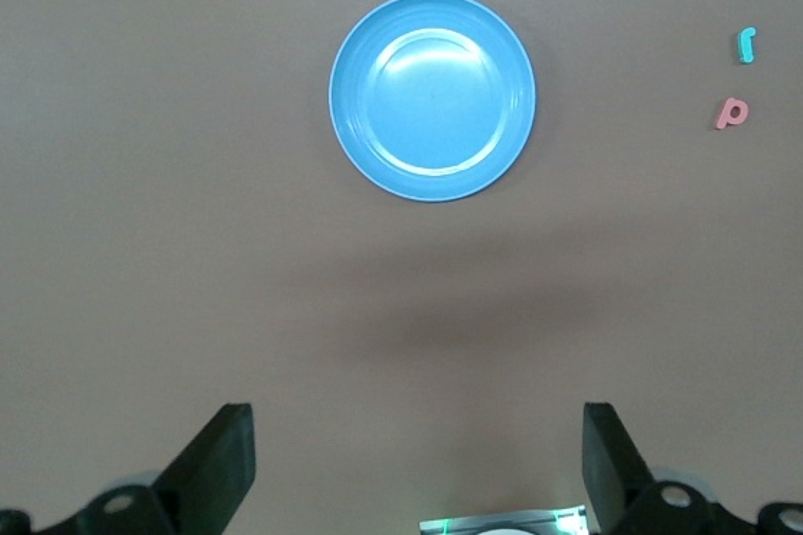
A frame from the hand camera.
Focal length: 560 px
Gripper-view vertical move to the blue plate located at (430, 81): up
forward TCP travel left to the blue plate located at (430, 81) (inches): 15.8
